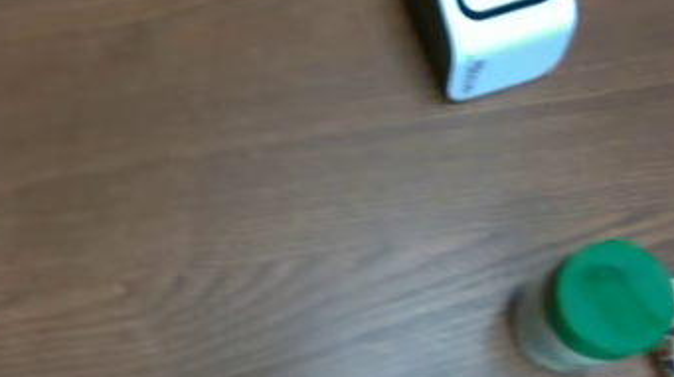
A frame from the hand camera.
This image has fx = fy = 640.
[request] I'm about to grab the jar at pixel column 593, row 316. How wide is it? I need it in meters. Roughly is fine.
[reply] 0.06 m.
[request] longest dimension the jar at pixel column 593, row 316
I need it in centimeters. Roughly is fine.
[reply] 9 cm.
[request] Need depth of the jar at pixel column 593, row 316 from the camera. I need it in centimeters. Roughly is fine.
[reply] 35 cm.
